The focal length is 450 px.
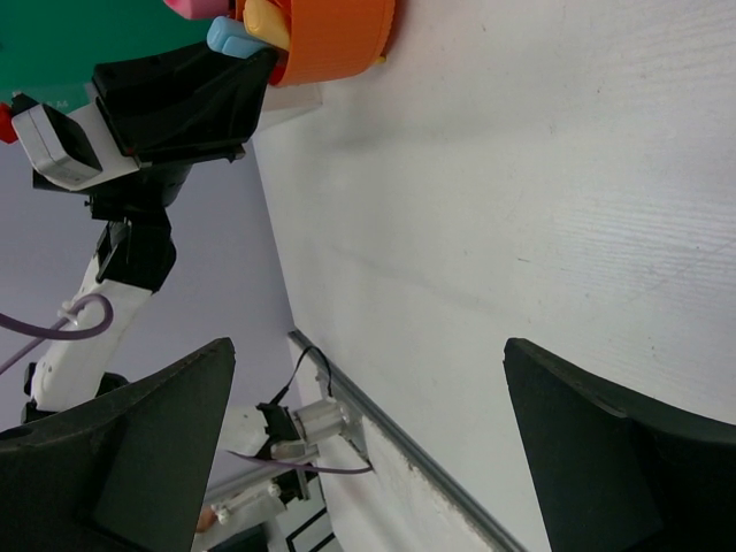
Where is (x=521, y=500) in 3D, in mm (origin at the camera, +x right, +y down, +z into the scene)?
(126, 189, 383)

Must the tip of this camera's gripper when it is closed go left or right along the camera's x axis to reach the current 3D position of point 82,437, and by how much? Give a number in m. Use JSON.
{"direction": "left", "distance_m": 0.045}

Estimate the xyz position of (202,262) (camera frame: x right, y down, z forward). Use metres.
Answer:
(-0.347, -0.033, 0.916)

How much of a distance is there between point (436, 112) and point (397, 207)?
0.369ft

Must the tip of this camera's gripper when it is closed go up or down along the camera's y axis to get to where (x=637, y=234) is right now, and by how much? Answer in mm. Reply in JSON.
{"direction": "up", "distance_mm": 46}

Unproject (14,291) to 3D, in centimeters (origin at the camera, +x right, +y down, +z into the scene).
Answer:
(-62.9, 2.2, 78.3)

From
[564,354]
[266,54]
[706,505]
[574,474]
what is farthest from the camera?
[266,54]

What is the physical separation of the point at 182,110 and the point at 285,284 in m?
0.697

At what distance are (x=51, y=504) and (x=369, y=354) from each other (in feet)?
1.836

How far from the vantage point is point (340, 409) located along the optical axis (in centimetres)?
77.2

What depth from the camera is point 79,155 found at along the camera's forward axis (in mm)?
300

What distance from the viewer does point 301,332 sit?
39.19 inches

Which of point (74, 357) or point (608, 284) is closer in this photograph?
point (608, 284)

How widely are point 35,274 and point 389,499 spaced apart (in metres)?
0.723

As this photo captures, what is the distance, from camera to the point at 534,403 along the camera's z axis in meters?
0.122

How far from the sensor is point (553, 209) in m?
0.267

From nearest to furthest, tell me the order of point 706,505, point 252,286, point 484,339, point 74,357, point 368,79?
point 706,505 → point 484,339 → point 368,79 → point 74,357 → point 252,286

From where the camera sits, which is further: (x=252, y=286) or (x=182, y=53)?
(x=252, y=286)

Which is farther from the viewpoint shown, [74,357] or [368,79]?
[74,357]

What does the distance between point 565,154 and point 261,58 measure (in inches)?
8.59

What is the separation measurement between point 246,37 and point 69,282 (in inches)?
27.96

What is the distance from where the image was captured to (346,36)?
12.46 inches

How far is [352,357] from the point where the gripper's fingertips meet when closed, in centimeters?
54.7

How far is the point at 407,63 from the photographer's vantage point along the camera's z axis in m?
0.354

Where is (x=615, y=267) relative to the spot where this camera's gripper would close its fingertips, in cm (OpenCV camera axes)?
(13.1, -3.0, 9.1)

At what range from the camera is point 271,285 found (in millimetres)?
993

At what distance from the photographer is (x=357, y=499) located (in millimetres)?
916
